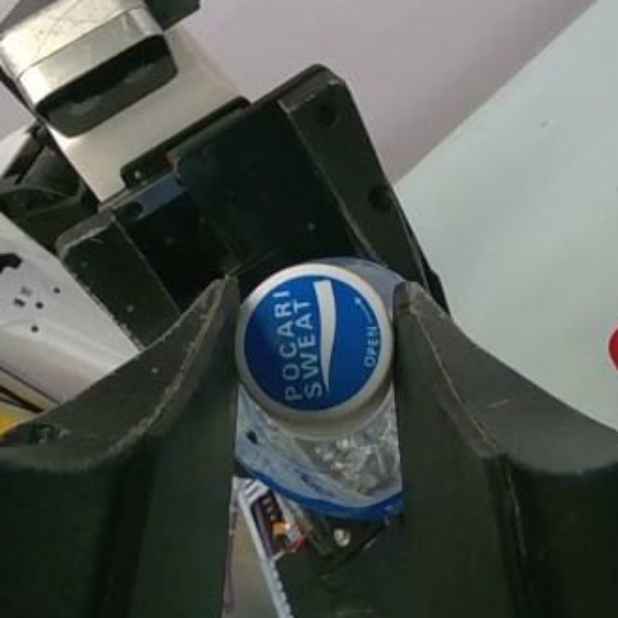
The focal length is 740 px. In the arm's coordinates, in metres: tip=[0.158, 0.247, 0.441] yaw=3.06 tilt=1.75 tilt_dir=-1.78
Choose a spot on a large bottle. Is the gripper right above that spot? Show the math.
Large bottle: at (305, 374)
Going straight down, the gripper lands: below the image
Offset right in the image ≈ 0.000 m
Offset up in the image ≈ -0.024 m (as if seen from straight overhead; perspective puts the point's pixel above the landing spot)
Image right, in the arm's axes = (cos(yaw), sin(yaw)) = (cos(3.06), sin(3.06)) = (-0.997, 0.082)
Image up, in the arm's axes = (-sin(yaw), cos(yaw)) = (-0.082, -0.997)
Move = offset right * image right + offset up * image up = 0.000 * (-0.997, 0.082) + (-0.024) * (-0.082, -0.997) = (0.002, 0.024) m
New position = tip + move = (0.158, 0.247) + (0.002, 0.024) = (0.160, 0.271) m
Length of the move = sqrt(0.002^2 + 0.024^2) = 0.024 m
Lined up (within 0.02 m)? 0.024 >= 0.02, so no
